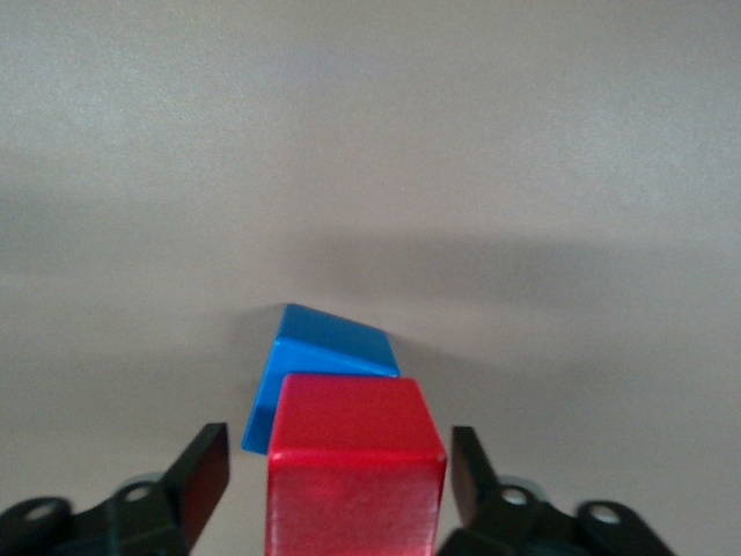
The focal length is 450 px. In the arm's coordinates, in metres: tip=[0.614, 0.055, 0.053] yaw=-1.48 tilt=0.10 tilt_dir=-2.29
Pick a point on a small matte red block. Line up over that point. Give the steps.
Small matte red block: at (353, 465)
Where the gripper would land: (343, 442)
Gap right in the picture ≈ 0.003 m
Gap up in the picture ≈ 0.017 m, after correcting for the viewing angle (in raw pixels, the point is below the landing spot)
Picture right, in the arm's axes = (cos(yaw), sin(yaw)) = (cos(-1.48), sin(-1.48)) = (0.091, -0.996)
Picture up, in the arm's axes = (-sin(yaw), cos(yaw)) = (0.996, 0.091)
Move = gap right * picture right + gap up * picture up = 0.003 * (0.091, -0.996) + 0.017 * (0.996, 0.091) = (0.017, -0.001) m
Target = tip + move = (0.614, 0.055) + (0.017, -0.001) = (0.631, 0.054) m
Distance to move = sqrt(0.017^2 + (-0.001)^2) = 0.017 m
Lined up before moving (within 0.02 m)? 0.017 < 0.02, so yes
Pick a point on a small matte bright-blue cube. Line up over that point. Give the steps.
Small matte bright-blue cube: at (330, 338)
Where the gripper would land: (343, 442)
Gap right in the picture ≈ -0.004 m
Gap up in the picture ≈ 0.032 m
Picture right, in the arm's axes = (cos(yaw), sin(yaw)) = (cos(-1.48), sin(-1.48)) = (0.091, -0.996)
Picture up, in the arm's axes = (-sin(yaw), cos(yaw)) = (0.996, 0.091)
Move = gap right * picture right + gap up * picture up = -0.004 * (0.091, -0.996) + 0.032 * (0.996, 0.091) = (0.032, 0.007) m
Target = tip + move = (0.614, 0.055) + (0.032, 0.007) = (0.646, 0.062) m
Distance to move = sqrt(0.032^2 + 0.007^2) = 0.033 m
Lined up before moving (within 0.02 m)? 0.033 >= 0.02, so no
